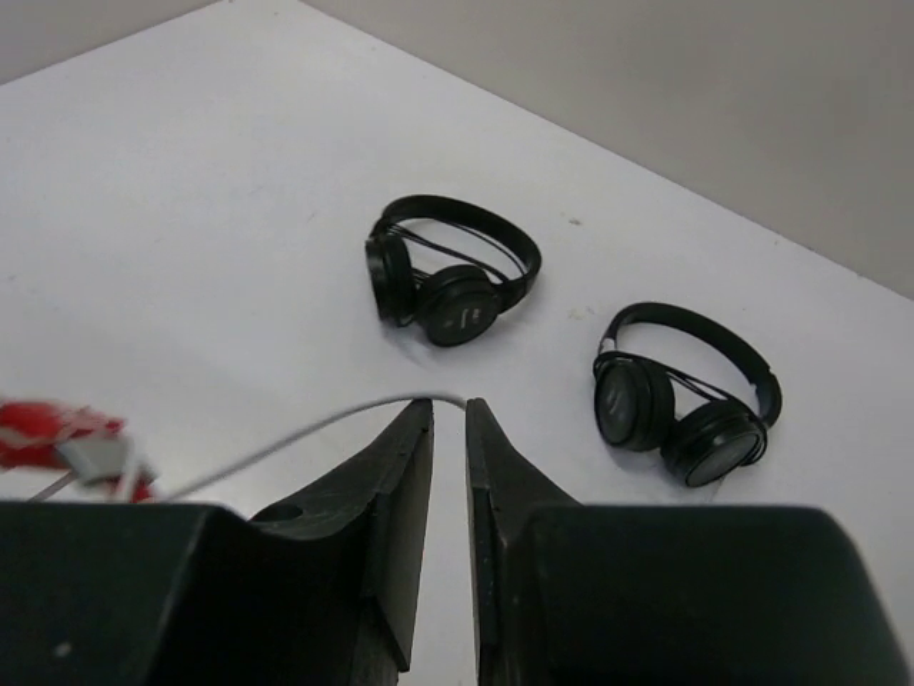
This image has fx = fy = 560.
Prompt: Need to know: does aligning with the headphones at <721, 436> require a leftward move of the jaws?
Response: no

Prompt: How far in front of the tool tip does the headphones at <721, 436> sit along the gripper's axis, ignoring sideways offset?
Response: The headphones at <721, 436>: 11.5 centimeters.

